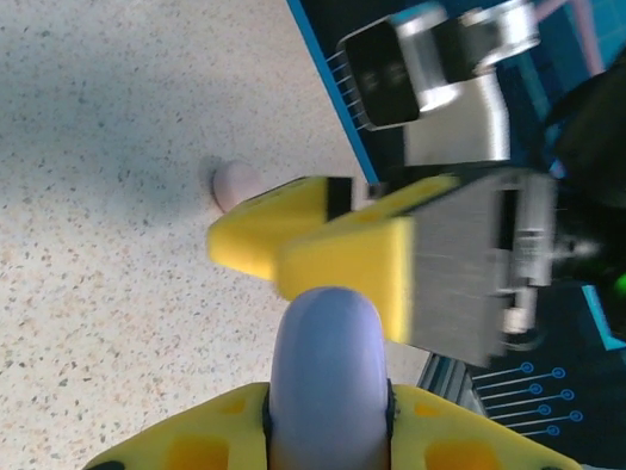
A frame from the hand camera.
camera to the spot at <338, 402> distance pls
A. 22.3in
B. 11.2in
C. 2.8in
D. 5.6in
Answer: C
Which one is closer up, the spot at <119, 47> or the spot at <224, 98>?
A. the spot at <119, 47>
B. the spot at <224, 98>
Answer: A
Find which of the spot at <545, 242> and the spot at <74, 311> lies farther from the camera.
A. the spot at <545, 242>
B. the spot at <74, 311>
Answer: B
